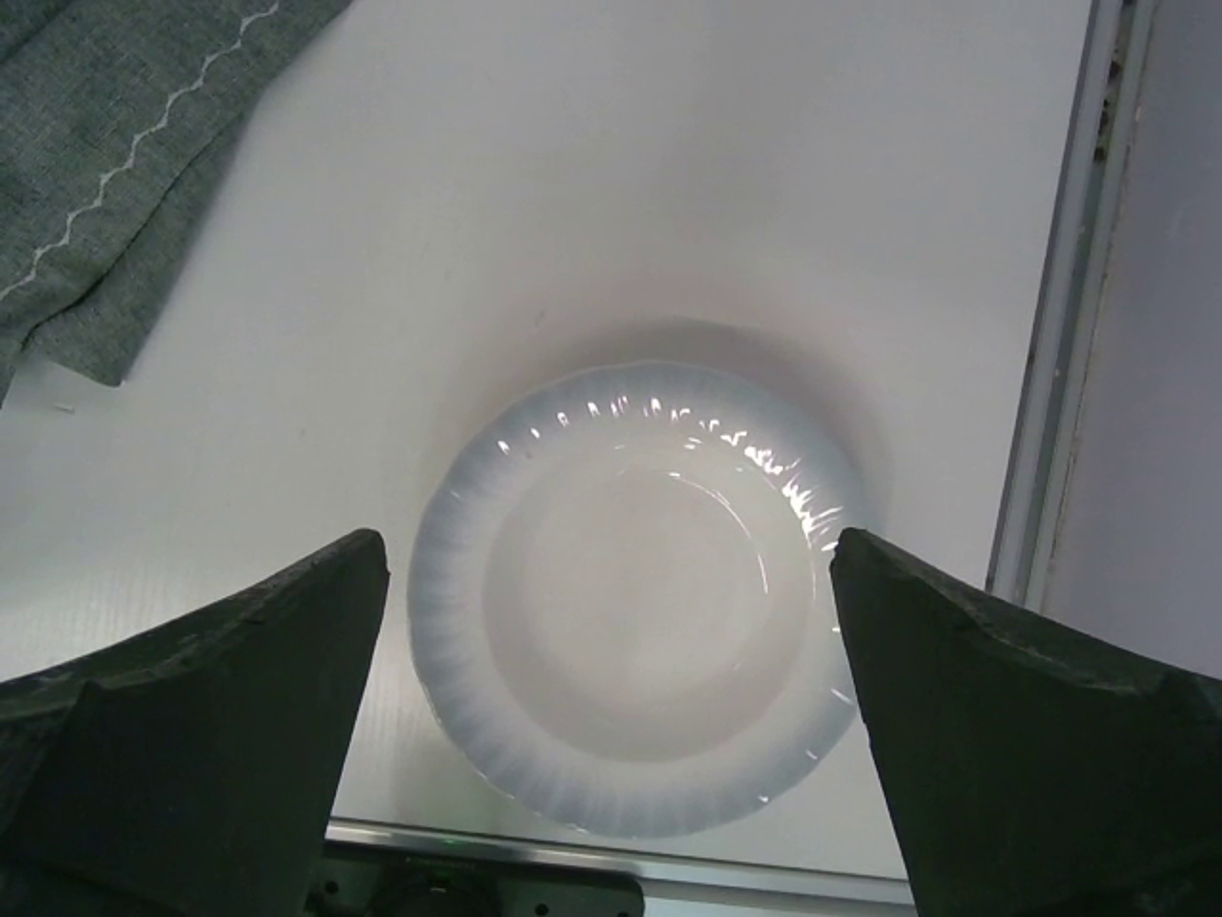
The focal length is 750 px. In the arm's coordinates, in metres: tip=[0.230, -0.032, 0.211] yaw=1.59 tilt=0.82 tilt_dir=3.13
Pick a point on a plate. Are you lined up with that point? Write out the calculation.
Plate: pixel (631, 660)
Spot straight below the gripper: (592, 466)
Gap right in the image: about 0.018 m
Gap up in the image: about -0.091 m
Image right, in the arm's axes = (cos(yaw), sin(yaw)) = (cos(1.59), sin(1.59)) = (-0.019, 1.000)
Image up, in the arm's axes = (-sin(yaw), cos(yaw)) = (-1.000, -0.019)
Move = gap right * image right + gap up * image up = 0.018 * (-0.019, 1.000) + (-0.091) * (-1.000, -0.019) = (0.091, 0.020) m
Target = tip + move = (0.230, -0.032) + (0.091, 0.020) = (0.321, -0.012) m
Distance to move = sqrt(0.091^2 + 0.020^2) = 0.093 m
Lined up (within 0.02 m)? 0.093 >= 0.02, so no
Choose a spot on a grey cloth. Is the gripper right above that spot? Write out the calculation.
Grey cloth: pixel (128, 96)
Spot straight below the gripper: (592, 466)
Gap right in the image: about -0.207 m
Gap up in the image: about 0.163 m
Image right, in the arm's axes = (cos(yaw), sin(yaw)) = (cos(1.59), sin(1.59)) = (-0.019, 1.000)
Image up, in the arm's axes = (-sin(yaw), cos(yaw)) = (-1.000, -0.019)
Move = gap right * image right + gap up * image up = -0.207 * (-0.019, 1.000) + 0.163 * (-1.000, -0.019) = (-0.159, -0.210) m
Target = tip + move = (0.230, -0.032) + (-0.159, -0.210) = (0.071, -0.242) m
Distance to move = sqrt((-0.159)^2 + (-0.210)^2) = 0.263 m
Lined up (within 0.02 m)? 0.263 >= 0.02, so no
